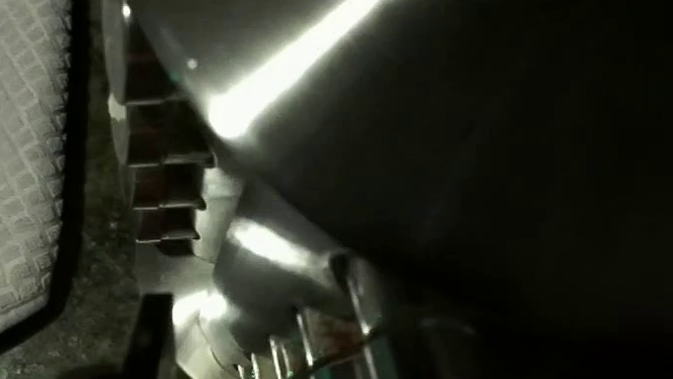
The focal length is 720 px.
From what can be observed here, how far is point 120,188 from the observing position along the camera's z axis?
441mm

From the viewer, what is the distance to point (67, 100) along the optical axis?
0.424 meters

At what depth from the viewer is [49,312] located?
405 mm

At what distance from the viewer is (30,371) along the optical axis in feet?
1.286

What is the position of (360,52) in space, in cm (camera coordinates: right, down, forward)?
(0.3, -2.1, 11.6)

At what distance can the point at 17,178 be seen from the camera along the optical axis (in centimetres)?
39.6

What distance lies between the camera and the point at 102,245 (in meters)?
0.426

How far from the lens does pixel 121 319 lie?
41.4 centimetres

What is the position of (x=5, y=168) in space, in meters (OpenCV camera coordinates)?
(-0.192, -0.013, 0.399)

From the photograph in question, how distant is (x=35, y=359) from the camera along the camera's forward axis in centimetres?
39.5

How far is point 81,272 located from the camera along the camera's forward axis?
1.369 ft
